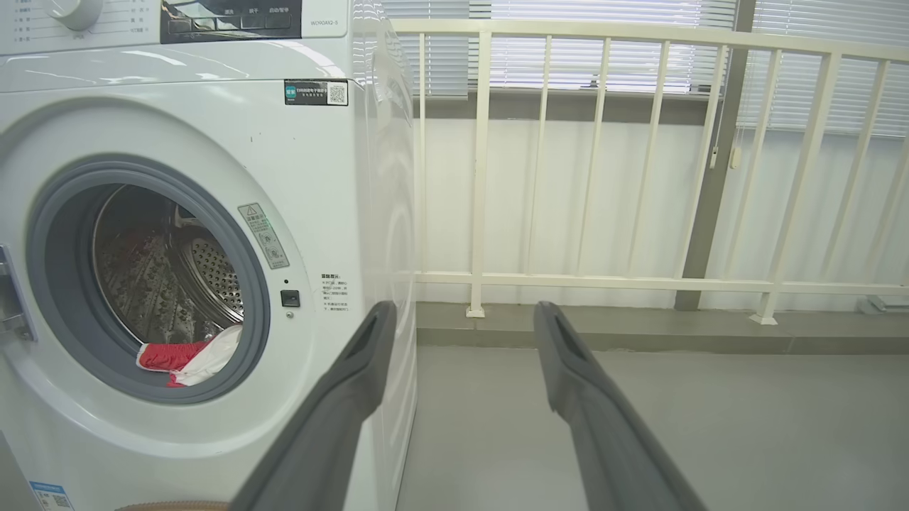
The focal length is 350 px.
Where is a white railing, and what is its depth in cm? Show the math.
Pixel: (481, 29)
Opposite edges: (647, 289), (654, 26)
Size in pixels = sqrt((654 - 647)^2 + (289 - 26)^2) = 263 px
Actual size: about 92.5 cm
Distance from the camera = focal length * actual size / size in pixels = 350 * 92.5 / 263 = 123.1 cm
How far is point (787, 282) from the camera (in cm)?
137.9
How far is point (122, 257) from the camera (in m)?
0.659
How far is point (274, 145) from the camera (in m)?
0.376
